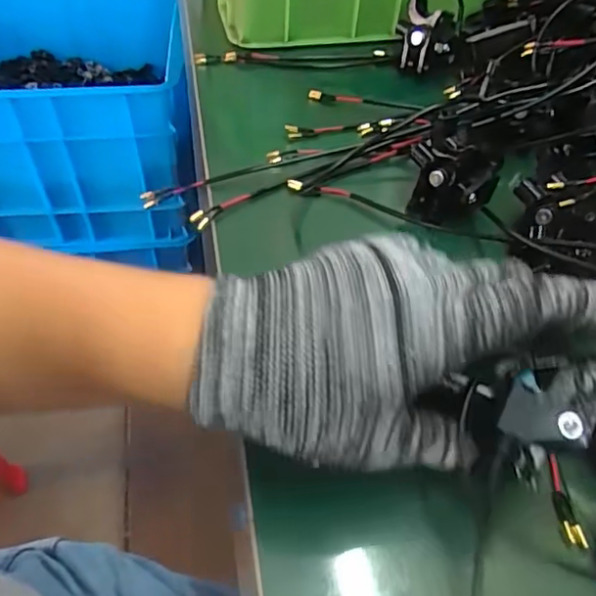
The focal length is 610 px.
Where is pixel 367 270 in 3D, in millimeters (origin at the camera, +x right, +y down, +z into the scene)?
(28, -11, 243)

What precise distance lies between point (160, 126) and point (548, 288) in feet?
2.343

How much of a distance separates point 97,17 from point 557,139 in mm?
903

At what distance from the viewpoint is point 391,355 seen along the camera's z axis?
0.734ft

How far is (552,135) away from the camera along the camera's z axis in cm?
42.7

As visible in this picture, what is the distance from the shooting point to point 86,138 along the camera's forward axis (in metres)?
0.835

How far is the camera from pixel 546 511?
11.22 inches

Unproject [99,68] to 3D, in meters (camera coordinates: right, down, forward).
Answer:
(-0.362, -0.419, 1.090)

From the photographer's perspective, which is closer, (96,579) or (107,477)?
(96,579)

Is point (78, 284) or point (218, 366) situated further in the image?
point (78, 284)

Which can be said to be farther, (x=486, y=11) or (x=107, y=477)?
(x=107, y=477)

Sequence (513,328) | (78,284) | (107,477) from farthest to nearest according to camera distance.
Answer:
(107,477) → (78,284) → (513,328)

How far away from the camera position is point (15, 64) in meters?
1.061

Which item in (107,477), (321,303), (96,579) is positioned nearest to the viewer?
(321,303)

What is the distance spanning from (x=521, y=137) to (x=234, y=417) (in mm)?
314

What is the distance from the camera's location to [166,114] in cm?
82.0

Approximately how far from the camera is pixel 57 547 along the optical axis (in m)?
0.408

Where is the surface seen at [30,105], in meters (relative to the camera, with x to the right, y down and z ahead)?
(-0.350, -0.254, 0.790)

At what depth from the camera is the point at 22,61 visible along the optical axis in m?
1.058

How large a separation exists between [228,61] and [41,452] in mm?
813

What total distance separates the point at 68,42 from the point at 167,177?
400mm

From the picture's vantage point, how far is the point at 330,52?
0.537 metres

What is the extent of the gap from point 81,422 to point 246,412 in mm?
921
